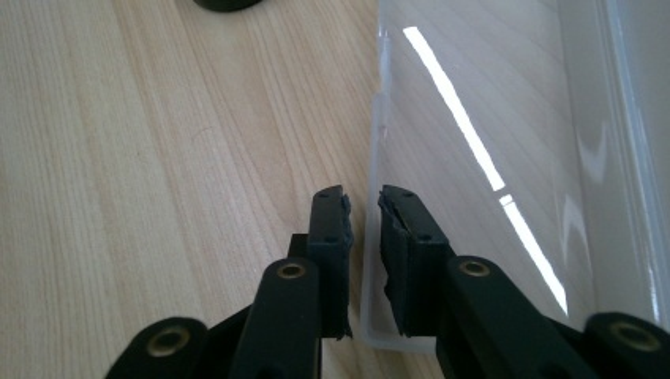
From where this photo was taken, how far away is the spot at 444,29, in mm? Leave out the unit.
135

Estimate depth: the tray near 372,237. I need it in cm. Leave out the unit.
9.7

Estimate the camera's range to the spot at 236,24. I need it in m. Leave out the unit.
0.148

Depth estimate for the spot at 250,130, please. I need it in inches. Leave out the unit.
5.2

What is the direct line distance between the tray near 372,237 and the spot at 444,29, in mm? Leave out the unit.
92

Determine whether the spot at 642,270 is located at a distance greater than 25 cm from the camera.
No

